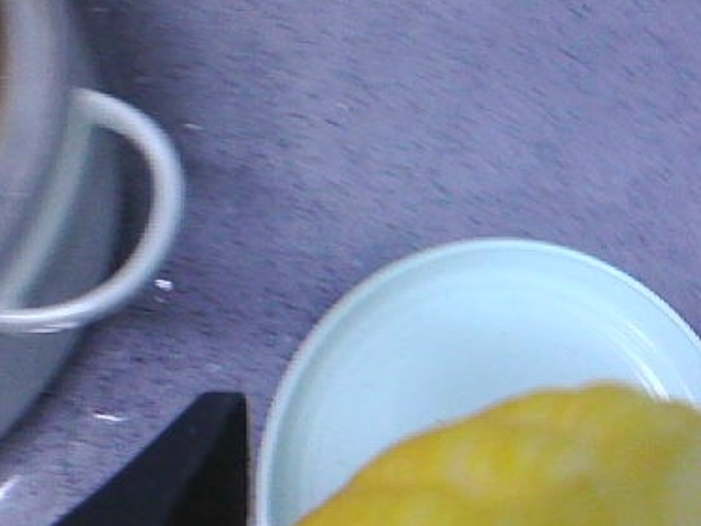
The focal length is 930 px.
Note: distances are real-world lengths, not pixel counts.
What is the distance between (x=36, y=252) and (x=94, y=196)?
3.9 cm

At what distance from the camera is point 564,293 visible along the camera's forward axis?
1.276 feet

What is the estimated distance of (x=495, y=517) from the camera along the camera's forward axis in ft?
0.26

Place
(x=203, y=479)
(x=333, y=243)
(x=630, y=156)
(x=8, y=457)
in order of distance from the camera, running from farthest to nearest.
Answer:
(x=630, y=156) → (x=333, y=243) → (x=8, y=457) → (x=203, y=479)

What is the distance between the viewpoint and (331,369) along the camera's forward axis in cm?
37.3

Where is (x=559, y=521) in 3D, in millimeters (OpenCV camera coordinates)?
(17, 21, 74)

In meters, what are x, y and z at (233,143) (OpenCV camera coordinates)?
(-0.051, -0.053, 0.415)

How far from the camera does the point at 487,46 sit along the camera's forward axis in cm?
44.4

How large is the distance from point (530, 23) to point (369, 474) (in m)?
0.39

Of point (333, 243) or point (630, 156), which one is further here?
point (630, 156)

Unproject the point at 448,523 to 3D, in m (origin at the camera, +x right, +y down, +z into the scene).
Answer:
(0.009, 0.022, 0.081)

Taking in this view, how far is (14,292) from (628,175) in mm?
284

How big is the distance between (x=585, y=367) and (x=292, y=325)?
0.12m

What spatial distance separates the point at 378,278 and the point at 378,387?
0.04 metres

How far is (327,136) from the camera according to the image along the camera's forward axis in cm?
42.1

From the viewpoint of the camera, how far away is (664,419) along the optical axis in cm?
11.1

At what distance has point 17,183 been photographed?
0.866 feet

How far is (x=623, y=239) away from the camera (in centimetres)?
42.2

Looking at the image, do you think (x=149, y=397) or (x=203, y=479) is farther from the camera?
(x=149, y=397)

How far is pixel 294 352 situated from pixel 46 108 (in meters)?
0.16

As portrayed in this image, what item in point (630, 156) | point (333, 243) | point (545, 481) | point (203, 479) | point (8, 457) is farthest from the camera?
point (630, 156)

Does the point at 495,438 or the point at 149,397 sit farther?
the point at 149,397

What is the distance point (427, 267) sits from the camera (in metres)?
0.38
